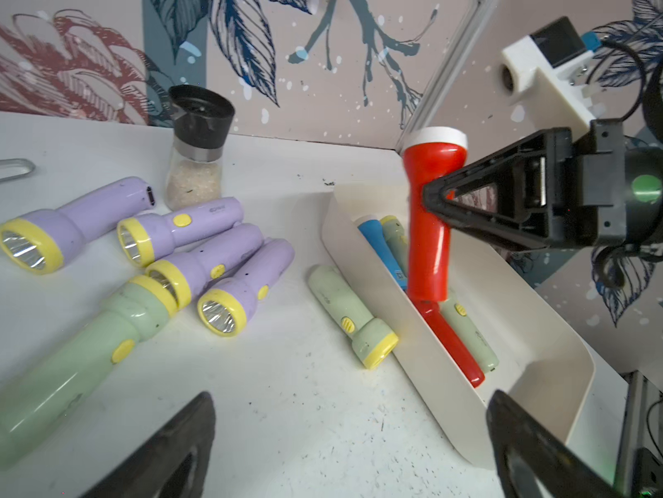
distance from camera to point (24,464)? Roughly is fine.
183 millimetres

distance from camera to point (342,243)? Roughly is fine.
368 millimetres

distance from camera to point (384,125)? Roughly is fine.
769 millimetres

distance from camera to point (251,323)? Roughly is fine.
296 millimetres

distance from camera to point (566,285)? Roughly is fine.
592 millimetres

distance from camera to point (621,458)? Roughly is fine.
359 millimetres

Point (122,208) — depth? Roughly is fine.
296 millimetres

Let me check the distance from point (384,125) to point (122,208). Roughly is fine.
660 millimetres

